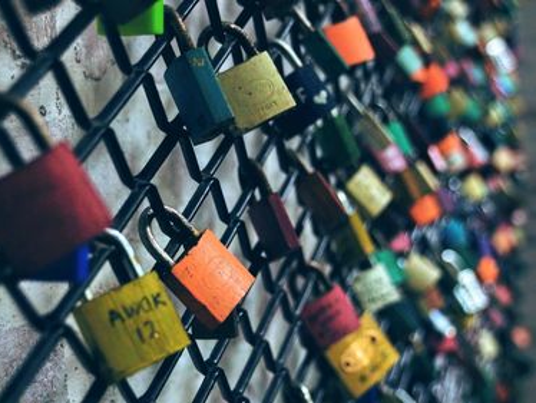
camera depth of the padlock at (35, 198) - 51.7 cm
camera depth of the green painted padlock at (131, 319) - 58.1 cm
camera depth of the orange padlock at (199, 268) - 64.0 cm
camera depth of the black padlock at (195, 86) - 64.4 cm
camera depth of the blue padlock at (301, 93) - 77.7 cm
